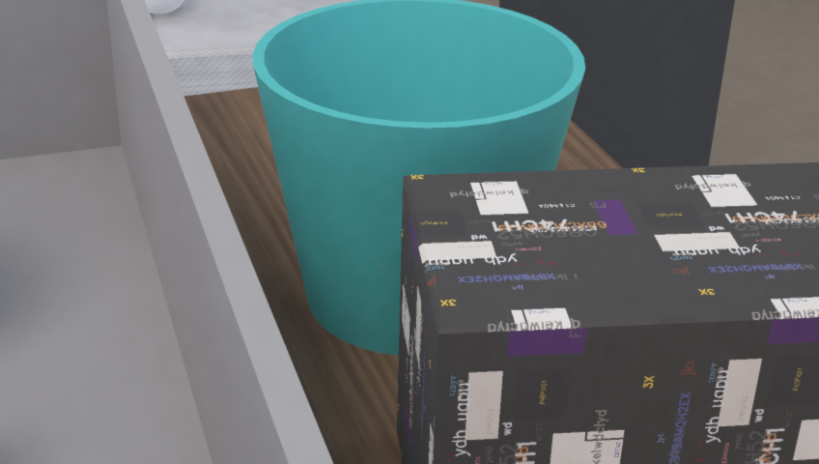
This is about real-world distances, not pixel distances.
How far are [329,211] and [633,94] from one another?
1.720m

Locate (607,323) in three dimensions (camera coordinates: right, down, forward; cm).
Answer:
(3.7, 1.7, 24.0)

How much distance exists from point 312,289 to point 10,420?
8.8cm

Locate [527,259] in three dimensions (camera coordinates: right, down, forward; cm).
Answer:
(2.4, 0.6, 25.9)

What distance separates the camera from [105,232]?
0.403m

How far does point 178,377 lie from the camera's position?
34.0 cm

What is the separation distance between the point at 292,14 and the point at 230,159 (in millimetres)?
959

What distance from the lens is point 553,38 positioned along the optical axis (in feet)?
1.175

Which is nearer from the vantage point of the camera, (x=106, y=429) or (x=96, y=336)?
(x=106, y=429)

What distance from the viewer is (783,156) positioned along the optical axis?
2444 mm

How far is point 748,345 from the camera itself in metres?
0.246

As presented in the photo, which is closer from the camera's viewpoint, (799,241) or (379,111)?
(799,241)

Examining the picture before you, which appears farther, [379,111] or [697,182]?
[379,111]

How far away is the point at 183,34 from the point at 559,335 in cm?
114.7

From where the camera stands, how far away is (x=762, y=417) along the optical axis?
0.839 feet

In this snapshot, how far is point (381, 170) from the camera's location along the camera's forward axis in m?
0.315

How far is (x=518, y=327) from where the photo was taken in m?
0.239
